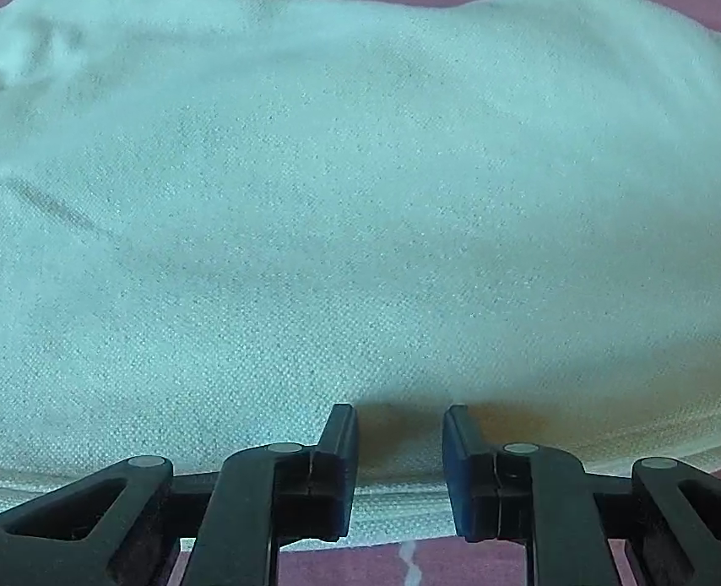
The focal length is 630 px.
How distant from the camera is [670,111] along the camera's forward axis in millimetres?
198

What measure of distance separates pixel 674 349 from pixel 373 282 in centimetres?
8.6

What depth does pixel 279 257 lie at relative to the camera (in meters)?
0.169

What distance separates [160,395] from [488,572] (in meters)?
0.093

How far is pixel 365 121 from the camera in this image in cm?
19.1

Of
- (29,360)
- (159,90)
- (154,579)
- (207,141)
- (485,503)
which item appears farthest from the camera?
(159,90)

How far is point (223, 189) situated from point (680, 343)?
0.139 metres

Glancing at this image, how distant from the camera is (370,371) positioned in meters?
0.154

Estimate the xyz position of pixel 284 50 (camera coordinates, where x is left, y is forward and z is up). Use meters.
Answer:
(0.029, 0.223, 0.090)

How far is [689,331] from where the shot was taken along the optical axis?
6.41 inches

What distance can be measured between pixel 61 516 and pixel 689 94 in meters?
0.229

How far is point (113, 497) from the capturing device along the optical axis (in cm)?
8.8

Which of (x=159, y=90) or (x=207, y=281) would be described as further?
(x=159, y=90)

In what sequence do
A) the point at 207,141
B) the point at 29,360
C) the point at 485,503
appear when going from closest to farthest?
the point at 485,503
the point at 29,360
the point at 207,141

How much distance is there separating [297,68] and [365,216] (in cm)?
6.6

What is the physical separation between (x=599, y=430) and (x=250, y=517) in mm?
103

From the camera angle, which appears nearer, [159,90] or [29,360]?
[29,360]

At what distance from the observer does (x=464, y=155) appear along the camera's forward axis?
187 mm

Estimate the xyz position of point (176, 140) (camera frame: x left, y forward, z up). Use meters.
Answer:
(0.062, 0.199, 0.050)

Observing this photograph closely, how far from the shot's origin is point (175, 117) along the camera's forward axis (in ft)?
0.686

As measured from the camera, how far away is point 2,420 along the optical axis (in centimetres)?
14.7

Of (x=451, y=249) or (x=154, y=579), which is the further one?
(x=451, y=249)

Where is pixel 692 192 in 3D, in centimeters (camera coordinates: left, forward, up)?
(-10.8, 18.5, 3.2)
